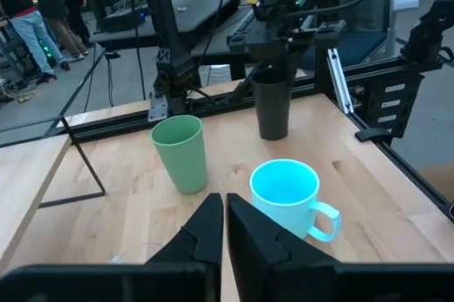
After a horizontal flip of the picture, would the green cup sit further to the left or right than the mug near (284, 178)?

right

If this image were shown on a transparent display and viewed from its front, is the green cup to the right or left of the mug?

left

